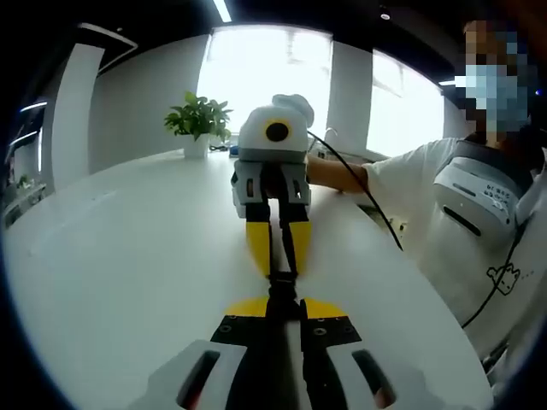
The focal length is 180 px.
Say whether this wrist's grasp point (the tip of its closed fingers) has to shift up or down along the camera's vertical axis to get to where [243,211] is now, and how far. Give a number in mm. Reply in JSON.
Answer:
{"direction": "up", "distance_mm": 53}

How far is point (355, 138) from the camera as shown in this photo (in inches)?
83.39

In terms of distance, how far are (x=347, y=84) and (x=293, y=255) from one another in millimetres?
2565

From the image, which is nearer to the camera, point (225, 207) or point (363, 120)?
point (225, 207)

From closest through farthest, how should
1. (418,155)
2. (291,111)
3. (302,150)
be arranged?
(291,111), (302,150), (418,155)

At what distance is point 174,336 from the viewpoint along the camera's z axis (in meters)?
0.082

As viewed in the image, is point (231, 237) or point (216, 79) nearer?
point (231, 237)

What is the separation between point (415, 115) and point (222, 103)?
2.701 metres

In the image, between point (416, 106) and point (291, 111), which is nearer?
point (291, 111)

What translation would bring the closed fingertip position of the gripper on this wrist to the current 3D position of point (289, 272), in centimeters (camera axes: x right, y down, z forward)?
(1.0, 0.1, 2.8)

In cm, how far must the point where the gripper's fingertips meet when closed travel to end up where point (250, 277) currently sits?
3.4

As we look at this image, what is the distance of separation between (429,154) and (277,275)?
1.133 ft

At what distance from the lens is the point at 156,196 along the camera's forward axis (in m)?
0.297

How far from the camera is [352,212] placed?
12.54 inches

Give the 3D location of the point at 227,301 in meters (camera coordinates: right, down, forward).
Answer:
(-0.040, 0.066, 0.120)

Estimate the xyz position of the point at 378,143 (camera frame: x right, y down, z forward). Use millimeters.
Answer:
(1355, -982, 2122)

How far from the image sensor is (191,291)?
12.2 centimetres

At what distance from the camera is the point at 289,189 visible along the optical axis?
189 millimetres

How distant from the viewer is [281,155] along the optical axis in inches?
7.67

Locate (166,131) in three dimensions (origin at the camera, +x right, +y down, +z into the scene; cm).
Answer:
(-158.0, -114.6, 192.4)

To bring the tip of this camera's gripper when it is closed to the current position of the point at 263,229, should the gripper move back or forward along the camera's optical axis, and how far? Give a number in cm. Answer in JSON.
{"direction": "forward", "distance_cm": 3.6}

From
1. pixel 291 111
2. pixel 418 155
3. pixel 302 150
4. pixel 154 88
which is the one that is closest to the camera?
pixel 291 111

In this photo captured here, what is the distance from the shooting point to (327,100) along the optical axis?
1964 millimetres

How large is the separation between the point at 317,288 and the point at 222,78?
8.622ft

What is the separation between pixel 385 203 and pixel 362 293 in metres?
0.288

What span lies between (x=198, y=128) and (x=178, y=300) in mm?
866

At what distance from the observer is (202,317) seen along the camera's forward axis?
102 mm
